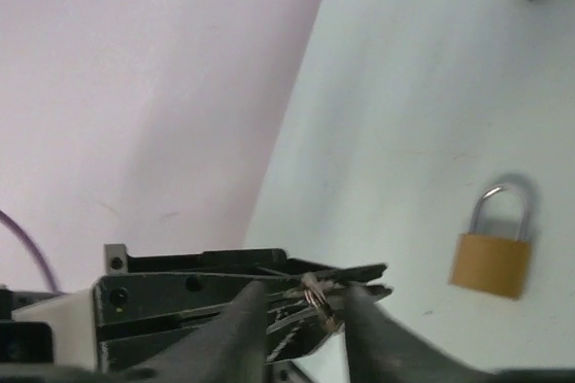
Operator: If your eyes travel up the frame, which of the brass padlock or the silver shackle is the final one they meet?
Robot: The silver shackle.
Operator: Starting at the middle of the photo, does the path to the brass padlock head towards or away from the left border?
Robot: Away from.
Operator: Scrolling through this picture from its lower end, which of the silver shackle or the brass padlock do you come across first?
Robot: The brass padlock.
